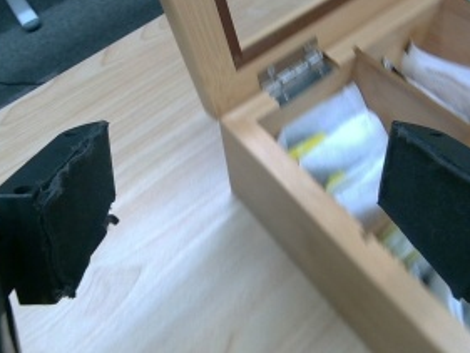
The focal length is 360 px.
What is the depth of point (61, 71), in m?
1.268
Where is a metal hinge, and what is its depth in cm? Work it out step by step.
Position in the image: (295, 72)
Opposite edges: (283, 58), (305, 90)
Size in the image = √((305 − 283)² + (90 − 58)²) = 39 px
Actual size ≈ 1.9 cm
Depth = focal length × actual size / size in the image = 360 × 1.9 / 39 = 17.5 cm
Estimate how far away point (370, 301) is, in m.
0.141
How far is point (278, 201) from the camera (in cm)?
16.7
